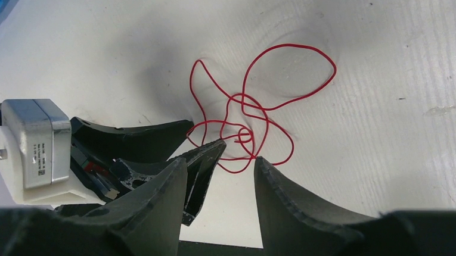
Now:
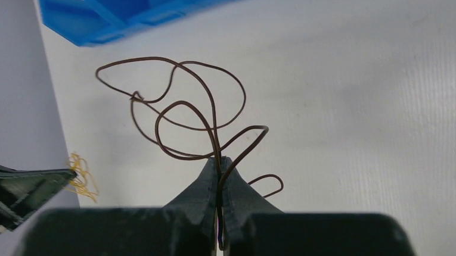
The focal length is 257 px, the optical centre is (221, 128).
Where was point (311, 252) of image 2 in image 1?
on the gripper
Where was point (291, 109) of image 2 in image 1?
[158, 79]
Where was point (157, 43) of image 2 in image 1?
[11, 41]
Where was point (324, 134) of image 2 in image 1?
[200, 98]
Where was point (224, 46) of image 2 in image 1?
[64, 24]
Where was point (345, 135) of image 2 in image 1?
[220, 94]
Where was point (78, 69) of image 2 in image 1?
out of view
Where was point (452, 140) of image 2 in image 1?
[326, 68]
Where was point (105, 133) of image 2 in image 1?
hidden
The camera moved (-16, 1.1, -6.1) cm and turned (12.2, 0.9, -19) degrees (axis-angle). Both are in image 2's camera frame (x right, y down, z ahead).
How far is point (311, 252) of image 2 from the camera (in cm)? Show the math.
Same point in image 1: it moves with the camera, so can't triangulate
Depth by eye ≈ 2.9 cm
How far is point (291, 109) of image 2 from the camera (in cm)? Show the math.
Same point in image 1: (158, 79)
Lens distortion: small
With the camera's turn undone = (158, 79) rotated by (-12.2, -0.9, 19) degrees = (166, 115)
Shift in x = 166 - 291 = -125 px
Pixels from centre = 166 - 221 = -55 px
Depth = (focal length · move right - pixels from centre · move ahead) / shift = (257 · (-16) - (-55) · (-6.1)) / (-125) = (-4112 - 335.5) / (-125) = -4447.5 / (-125) = 35.6 cm
